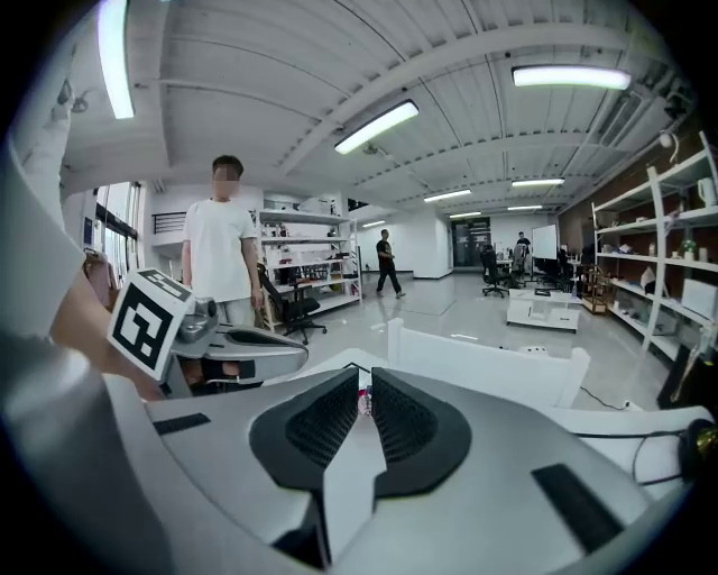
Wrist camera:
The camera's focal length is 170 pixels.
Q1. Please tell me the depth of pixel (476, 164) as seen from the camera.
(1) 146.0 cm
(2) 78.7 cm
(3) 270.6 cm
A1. (3) 270.6 cm

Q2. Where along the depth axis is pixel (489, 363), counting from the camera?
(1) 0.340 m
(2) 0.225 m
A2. (2) 0.225 m

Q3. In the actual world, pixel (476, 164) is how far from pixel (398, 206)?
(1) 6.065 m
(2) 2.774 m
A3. (2) 2.774 m

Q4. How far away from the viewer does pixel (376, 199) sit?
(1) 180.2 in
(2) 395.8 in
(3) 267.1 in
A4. (1) 180.2 in

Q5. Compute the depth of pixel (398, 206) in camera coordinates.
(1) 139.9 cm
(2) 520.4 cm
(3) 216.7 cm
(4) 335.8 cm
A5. (2) 520.4 cm

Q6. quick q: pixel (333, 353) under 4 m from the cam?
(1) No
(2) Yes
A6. (2) Yes

